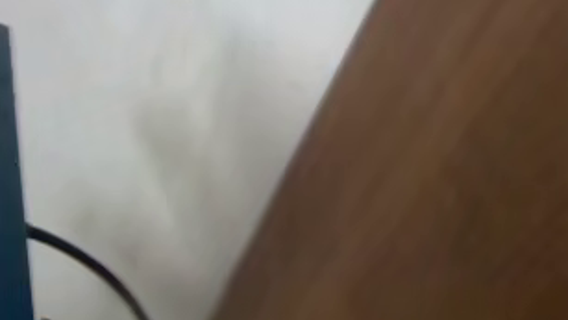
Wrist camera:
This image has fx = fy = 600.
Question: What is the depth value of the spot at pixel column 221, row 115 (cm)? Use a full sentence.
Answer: The scene depth at the spot at pixel column 221, row 115 is 50.9 centimetres.

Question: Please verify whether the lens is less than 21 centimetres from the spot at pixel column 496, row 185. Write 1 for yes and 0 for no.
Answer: 0

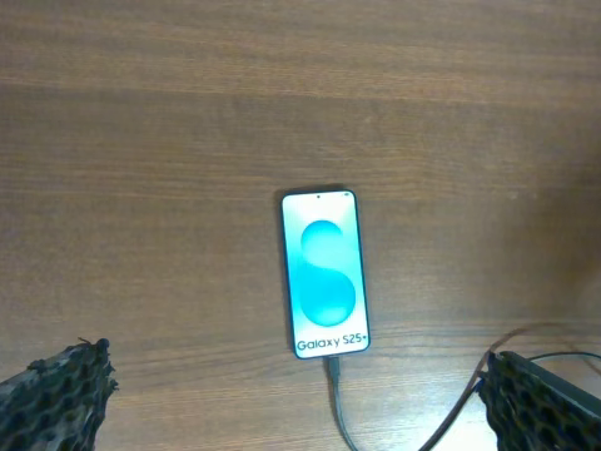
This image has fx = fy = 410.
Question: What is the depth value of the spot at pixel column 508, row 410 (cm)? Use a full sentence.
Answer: The scene depth at the spot at pixel column 508, row 410 is 8.4 centimetres.

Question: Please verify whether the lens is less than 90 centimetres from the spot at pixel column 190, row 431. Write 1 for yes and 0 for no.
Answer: 1

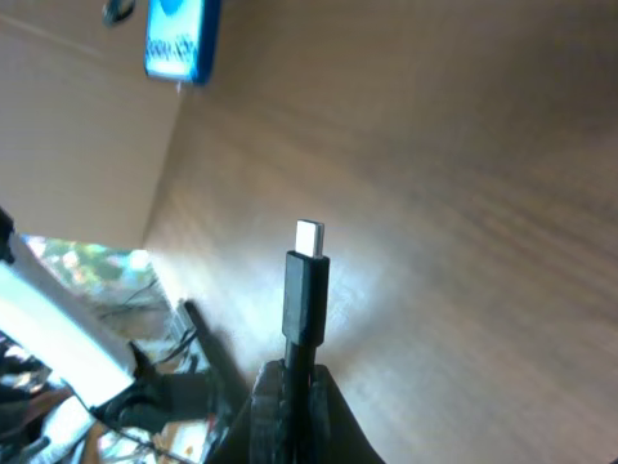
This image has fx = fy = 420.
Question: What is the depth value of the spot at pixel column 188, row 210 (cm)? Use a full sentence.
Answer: The scene depth at the spot at pixel column 188, row 210 is 79.1 centimetres.

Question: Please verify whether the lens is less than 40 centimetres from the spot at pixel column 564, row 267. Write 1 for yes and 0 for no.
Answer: 1

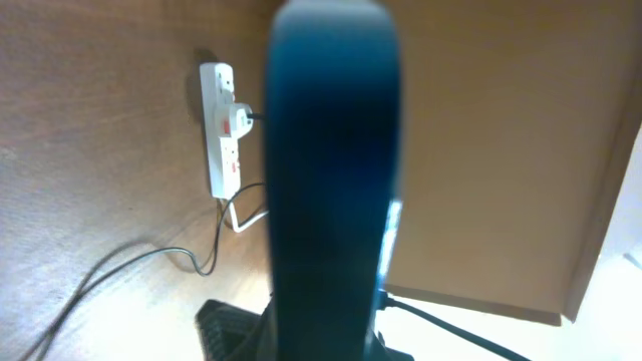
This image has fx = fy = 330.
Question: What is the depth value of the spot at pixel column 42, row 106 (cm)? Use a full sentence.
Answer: The scene depth at the spot at pixel column 42, row 106 is 25.8 centimetres.

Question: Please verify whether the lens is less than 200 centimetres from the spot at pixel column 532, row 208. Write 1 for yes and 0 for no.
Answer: 1

